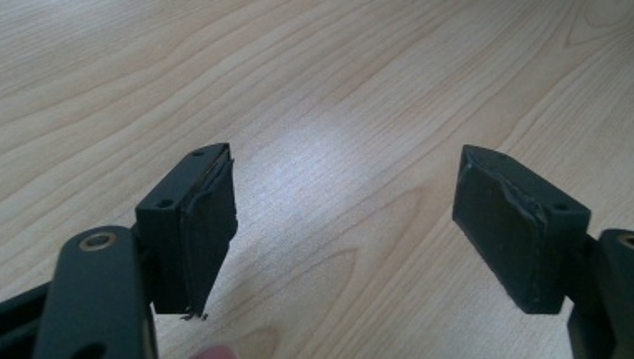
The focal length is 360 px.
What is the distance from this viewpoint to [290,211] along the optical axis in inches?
5.50

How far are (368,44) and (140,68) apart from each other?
11.0 centimetres

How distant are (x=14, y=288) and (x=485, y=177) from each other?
14.7cm

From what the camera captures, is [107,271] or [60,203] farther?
[60,203]

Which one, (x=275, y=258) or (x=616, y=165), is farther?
(x=616, y=165)

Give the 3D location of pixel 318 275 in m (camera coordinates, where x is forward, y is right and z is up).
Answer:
(0.130, 0.001, -0.034)

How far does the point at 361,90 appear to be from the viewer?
17.0cm

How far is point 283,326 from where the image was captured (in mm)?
121

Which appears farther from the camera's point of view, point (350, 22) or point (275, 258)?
point (350, 22)

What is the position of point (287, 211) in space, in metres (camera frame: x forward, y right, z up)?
(0.139, -0.011, -0.012)

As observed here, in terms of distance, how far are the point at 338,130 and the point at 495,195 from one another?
0.278ft

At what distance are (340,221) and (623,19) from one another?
0.231 metres

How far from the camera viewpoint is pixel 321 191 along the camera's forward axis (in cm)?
14.5

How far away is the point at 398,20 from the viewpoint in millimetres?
195

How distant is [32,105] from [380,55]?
156 millimetres

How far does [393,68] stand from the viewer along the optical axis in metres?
0.179

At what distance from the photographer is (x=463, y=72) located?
0.602 ft

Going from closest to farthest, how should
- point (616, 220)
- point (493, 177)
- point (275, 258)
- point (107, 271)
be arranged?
1. point (107, 271)
2. point (493, 177)
3. point (275, 258)
4. point (616, 220)

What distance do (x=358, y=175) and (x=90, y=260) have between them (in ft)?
0.340

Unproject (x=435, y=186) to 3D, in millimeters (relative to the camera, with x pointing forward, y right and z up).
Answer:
(151, 50, -3)

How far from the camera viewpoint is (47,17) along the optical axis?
169 mm

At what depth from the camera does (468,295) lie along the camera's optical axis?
133mm

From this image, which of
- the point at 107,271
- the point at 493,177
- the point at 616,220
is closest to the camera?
the point at 107,271
